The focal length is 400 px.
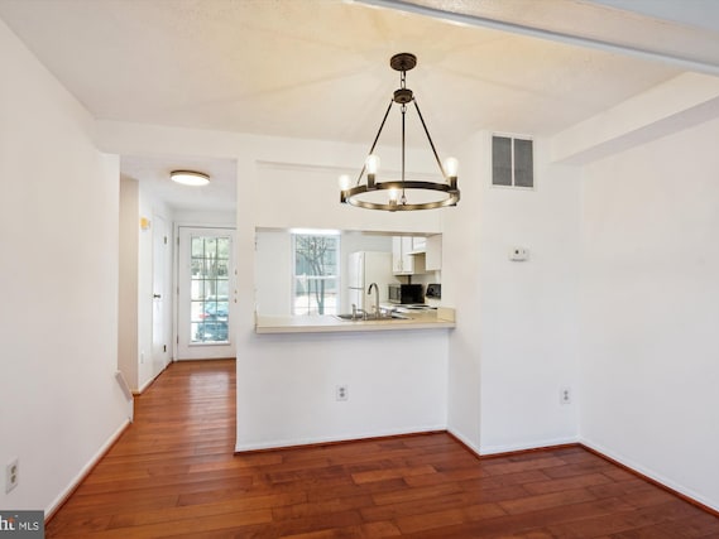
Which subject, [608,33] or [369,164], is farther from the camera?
[369,164]

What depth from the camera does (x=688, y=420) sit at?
2365 mm

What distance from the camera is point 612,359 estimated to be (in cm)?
289

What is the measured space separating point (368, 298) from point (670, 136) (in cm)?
403

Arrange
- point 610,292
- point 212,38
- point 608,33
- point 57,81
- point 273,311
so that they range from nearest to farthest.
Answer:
point 608,33 < point 212,38 < point 57,81 < point 610,292 < point 273,311

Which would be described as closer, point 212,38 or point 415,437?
point 212,38

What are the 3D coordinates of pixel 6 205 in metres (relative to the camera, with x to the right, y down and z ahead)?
(-1.56, -0.28, 1.79)

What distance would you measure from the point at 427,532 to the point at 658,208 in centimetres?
238

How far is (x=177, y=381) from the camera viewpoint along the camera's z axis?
16.3 ft

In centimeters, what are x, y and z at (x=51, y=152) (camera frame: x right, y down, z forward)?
(-166, -63, 218)

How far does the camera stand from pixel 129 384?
4354 mm

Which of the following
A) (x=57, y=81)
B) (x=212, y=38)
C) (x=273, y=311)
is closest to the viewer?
(x=212, y=38)

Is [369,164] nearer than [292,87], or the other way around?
[369,164]

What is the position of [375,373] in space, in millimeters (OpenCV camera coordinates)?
(133, 847, 3290)

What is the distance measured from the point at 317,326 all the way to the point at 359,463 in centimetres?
101

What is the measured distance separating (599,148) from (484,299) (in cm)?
130

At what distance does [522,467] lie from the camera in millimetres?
2782

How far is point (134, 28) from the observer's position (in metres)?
1.76

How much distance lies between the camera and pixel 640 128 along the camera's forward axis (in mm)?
2397

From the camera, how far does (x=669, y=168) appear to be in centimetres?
251

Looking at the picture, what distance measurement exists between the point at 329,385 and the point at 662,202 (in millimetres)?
2617

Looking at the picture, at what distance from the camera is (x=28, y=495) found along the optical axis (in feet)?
6.42

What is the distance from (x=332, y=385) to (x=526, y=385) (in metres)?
1.48
